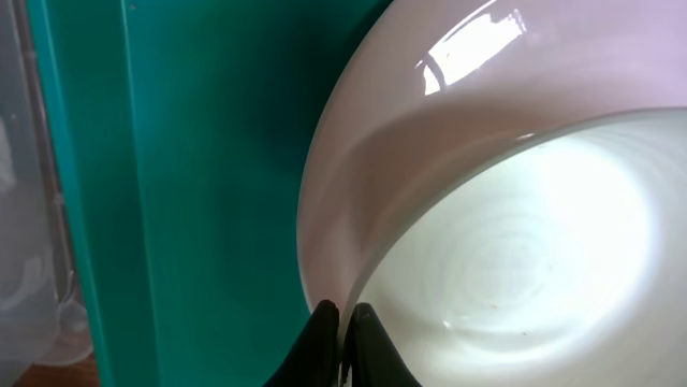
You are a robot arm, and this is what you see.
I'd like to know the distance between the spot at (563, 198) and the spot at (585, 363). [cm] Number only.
6.7
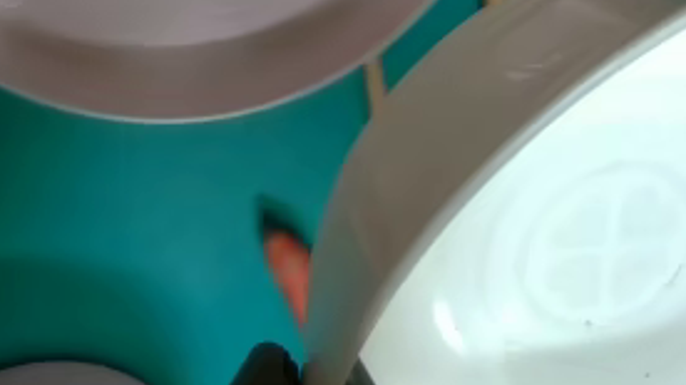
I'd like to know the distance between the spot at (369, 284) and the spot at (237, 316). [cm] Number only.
23.1
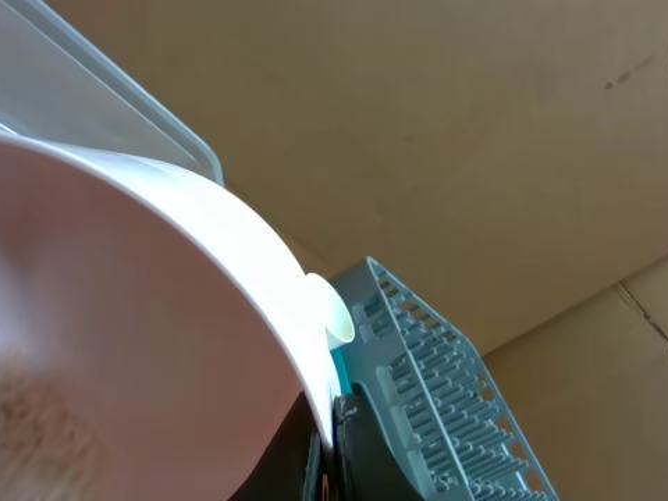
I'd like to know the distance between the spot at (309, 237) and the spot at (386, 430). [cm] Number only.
35.4
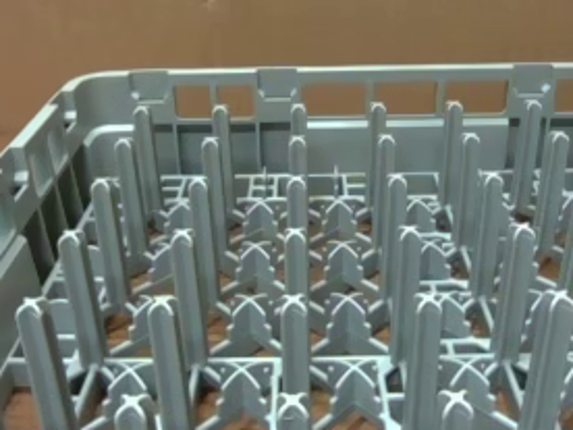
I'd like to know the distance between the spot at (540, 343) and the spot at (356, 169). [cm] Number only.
26.1
